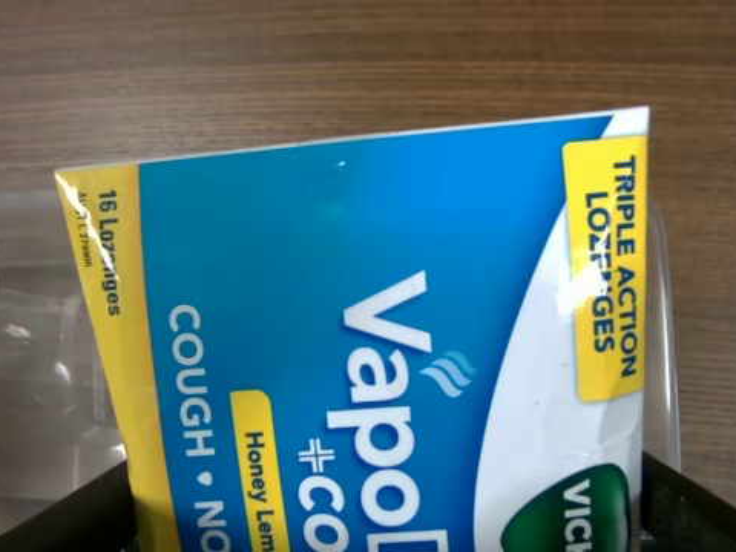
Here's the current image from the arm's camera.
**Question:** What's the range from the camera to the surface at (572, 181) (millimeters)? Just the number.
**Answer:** 65

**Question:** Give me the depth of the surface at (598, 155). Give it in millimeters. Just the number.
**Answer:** 64

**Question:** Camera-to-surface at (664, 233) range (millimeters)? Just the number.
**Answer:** 188

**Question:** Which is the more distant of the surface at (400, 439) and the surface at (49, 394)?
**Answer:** surface at (49, 394)

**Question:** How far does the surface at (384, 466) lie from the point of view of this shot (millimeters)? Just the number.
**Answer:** 70

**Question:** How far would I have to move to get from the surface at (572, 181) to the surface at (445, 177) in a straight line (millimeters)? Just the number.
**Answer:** 17

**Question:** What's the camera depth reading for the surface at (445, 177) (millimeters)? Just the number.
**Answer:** 67

